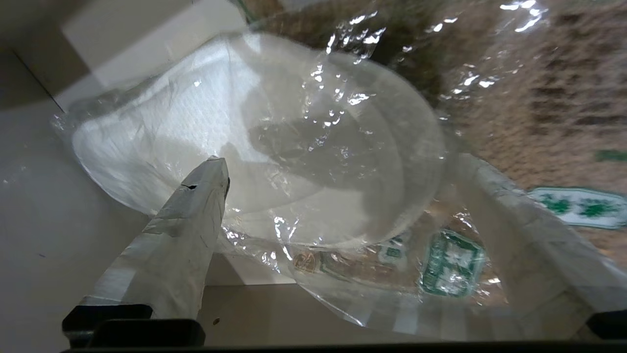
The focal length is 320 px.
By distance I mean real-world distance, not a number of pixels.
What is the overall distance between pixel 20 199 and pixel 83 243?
0.181ft

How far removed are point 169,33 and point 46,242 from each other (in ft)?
0.616

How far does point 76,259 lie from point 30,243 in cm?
3.4

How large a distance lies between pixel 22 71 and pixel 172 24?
0.153 metres

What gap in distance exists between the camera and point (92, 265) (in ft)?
0.887

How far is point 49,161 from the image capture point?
0.855ft

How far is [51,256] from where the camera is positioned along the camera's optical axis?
248 millimetres

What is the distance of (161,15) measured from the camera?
0.673ft

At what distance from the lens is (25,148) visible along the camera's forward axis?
24.9 cm

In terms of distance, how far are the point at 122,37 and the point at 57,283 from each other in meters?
0.194

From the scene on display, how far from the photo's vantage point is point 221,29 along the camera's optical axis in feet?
0.644

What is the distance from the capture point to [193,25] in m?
0.202

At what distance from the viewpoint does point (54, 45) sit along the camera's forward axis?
0.792 ft

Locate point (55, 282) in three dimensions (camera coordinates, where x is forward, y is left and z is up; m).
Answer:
(0.246, 0.201, -0.078)

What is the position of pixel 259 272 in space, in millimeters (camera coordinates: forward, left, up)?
(315, 54, -90)

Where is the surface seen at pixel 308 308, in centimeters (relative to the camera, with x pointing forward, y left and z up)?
(27.0, 0.5, -10.8)

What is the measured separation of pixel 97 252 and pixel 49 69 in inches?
6.14

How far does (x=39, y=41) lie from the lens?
0.790ft
